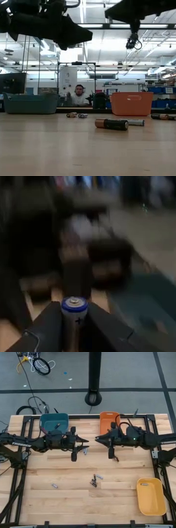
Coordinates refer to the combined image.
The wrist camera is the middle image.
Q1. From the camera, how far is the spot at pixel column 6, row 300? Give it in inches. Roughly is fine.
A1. 7

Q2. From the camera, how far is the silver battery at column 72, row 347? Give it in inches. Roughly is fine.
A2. 4

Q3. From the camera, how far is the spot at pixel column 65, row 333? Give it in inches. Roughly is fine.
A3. 4

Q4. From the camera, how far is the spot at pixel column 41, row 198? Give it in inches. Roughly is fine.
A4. 8

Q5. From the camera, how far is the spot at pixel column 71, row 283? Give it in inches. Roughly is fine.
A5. 8

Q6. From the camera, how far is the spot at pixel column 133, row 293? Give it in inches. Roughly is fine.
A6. 23

